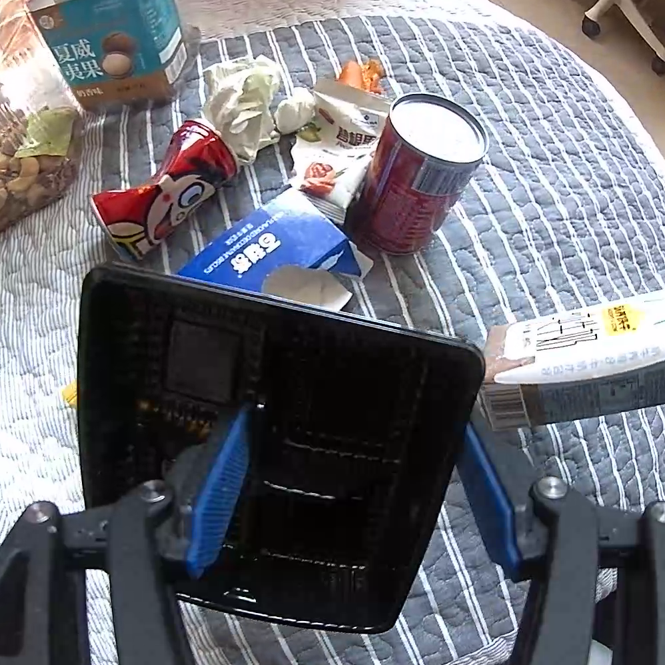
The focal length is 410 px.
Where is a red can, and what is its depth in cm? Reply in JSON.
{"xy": [432, 144], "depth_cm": 17.5}
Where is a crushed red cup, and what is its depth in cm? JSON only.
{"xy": [136, 217], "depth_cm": 18.7}
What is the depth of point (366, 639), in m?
0.171
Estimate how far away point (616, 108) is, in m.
0.340
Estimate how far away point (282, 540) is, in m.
0.133
